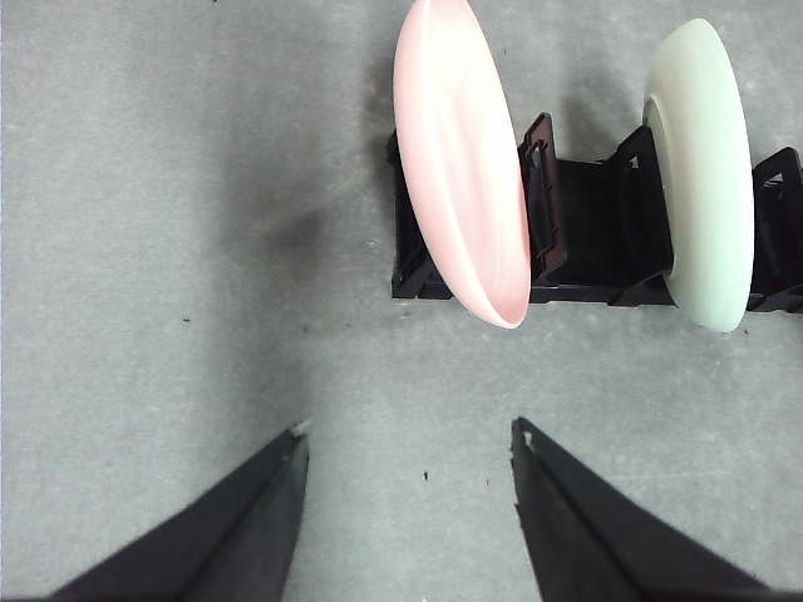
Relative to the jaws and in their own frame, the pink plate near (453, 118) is 1.0 inches right, 2.1 inches up and 11.0 inches forward.
